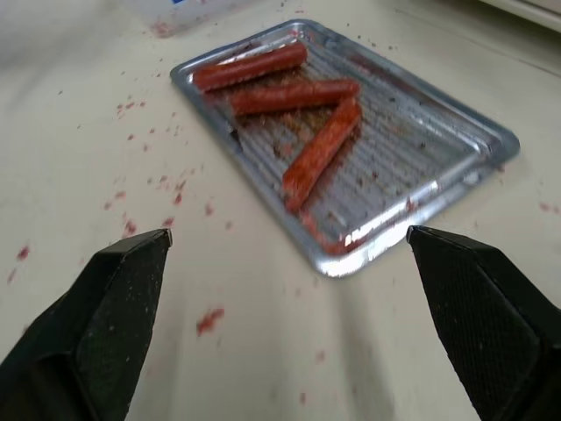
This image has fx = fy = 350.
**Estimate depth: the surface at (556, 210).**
Around 18.2 cm

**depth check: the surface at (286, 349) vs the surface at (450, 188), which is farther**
The surface at (450, 188)

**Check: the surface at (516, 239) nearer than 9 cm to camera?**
No

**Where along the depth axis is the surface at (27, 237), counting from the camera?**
Around 21.0 cm

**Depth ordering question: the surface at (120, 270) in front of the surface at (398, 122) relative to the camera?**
Yes

